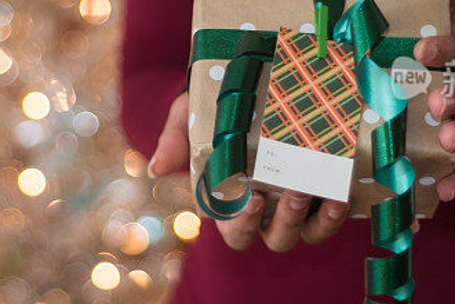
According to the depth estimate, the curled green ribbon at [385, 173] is 60.0 centimetres from the camera.
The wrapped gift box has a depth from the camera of 62.9 centimetres.
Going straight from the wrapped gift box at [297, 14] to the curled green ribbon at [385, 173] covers 11.1 centimetres.
